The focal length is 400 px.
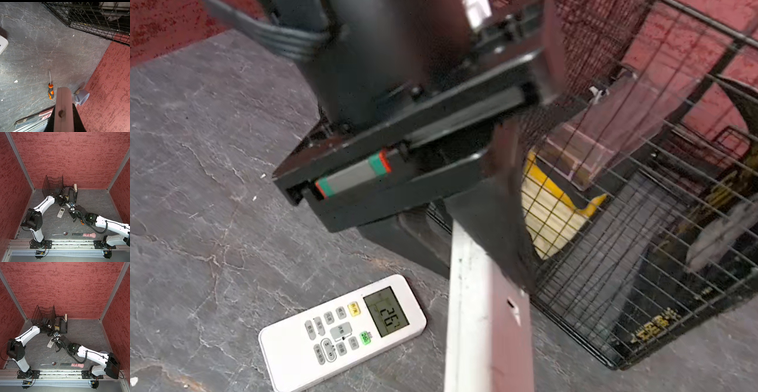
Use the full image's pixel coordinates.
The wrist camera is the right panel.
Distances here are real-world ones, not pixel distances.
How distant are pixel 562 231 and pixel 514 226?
0.23 meters

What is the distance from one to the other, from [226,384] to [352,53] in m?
0.28

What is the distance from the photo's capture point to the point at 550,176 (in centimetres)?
38.1

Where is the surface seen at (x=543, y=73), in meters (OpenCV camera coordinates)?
(0.024, -0.027, 0.104)

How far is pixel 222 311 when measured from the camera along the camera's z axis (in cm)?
31.1

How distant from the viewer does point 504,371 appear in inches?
5.55

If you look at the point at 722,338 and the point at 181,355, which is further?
the point at 722,338

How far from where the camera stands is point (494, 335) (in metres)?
0.14

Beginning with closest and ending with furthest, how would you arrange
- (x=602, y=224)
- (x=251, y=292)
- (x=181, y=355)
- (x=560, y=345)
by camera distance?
(x=181, y=355)
(x=251, y=292)
(x=560, y=345)
(x=602, y=224)

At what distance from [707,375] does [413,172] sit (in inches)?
15.16

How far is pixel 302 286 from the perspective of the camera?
340 millimetres

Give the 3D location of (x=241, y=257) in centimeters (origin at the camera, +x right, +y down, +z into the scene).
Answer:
(-18.6, 5.4, 34.4)

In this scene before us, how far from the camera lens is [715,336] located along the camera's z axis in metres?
0.40

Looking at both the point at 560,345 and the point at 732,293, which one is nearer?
the point at 732,293

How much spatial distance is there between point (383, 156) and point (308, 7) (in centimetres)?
4.2

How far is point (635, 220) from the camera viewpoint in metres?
0.47

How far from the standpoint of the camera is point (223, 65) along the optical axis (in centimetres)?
50.1
